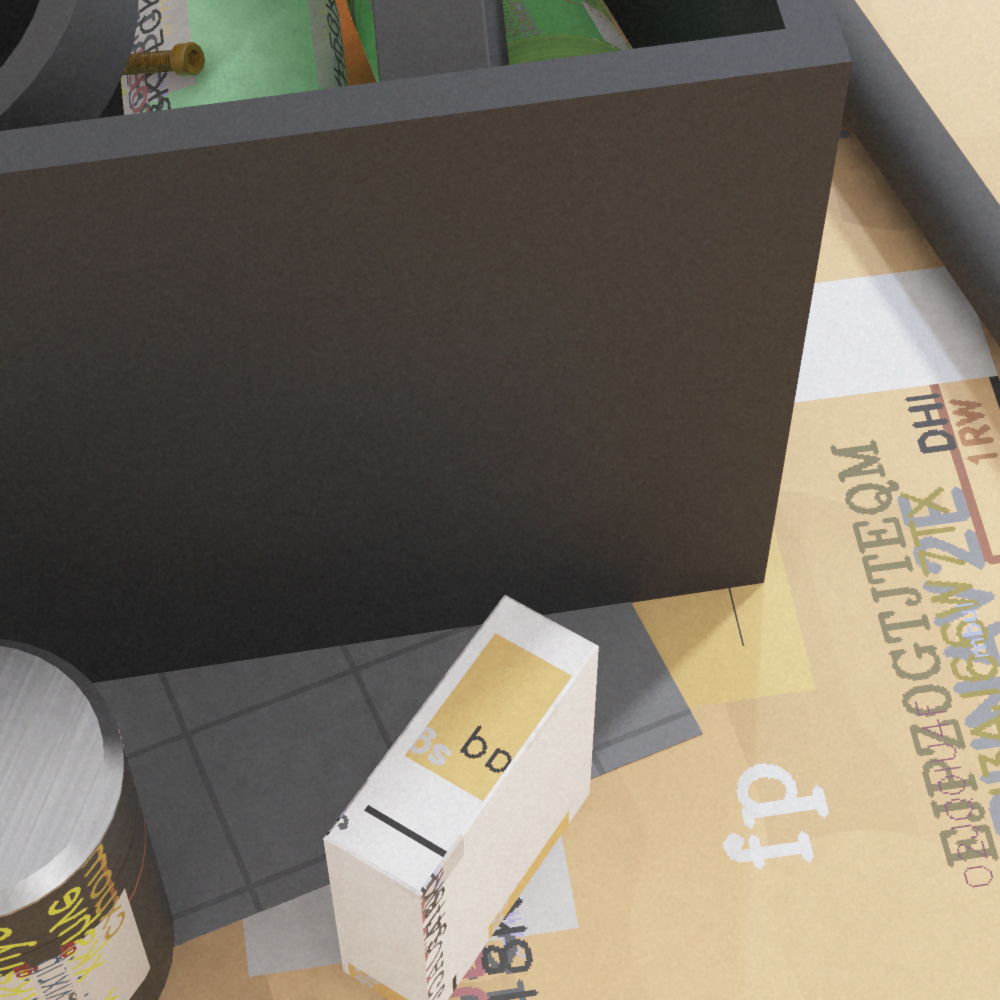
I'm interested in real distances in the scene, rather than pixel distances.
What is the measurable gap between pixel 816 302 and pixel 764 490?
4.72 inches

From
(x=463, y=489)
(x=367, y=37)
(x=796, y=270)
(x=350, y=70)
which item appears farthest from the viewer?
(x=350, y=70)

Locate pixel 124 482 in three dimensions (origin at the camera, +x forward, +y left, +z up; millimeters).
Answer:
(616, 95, 4)

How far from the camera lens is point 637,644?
0.703m

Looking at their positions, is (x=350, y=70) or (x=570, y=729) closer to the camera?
(x=570, y=729)

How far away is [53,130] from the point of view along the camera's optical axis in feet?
1.709

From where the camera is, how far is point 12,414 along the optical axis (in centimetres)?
58.5

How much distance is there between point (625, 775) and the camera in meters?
0.681

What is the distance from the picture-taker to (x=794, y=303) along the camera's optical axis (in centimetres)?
60.2

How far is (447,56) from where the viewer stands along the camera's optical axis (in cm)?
58.1

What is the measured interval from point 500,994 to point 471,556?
0.393 ft

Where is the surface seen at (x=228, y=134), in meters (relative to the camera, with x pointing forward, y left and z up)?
(0.520, 0.058, 0.078)

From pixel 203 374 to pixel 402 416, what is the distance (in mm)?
56

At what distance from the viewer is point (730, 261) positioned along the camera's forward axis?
583 mm

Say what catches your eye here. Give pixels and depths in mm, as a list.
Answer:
- bolt (168, 61): 676 mm

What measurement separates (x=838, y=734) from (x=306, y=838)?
0.502ft

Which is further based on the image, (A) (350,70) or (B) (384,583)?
(A) (350,70)

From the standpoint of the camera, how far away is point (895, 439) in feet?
2.438
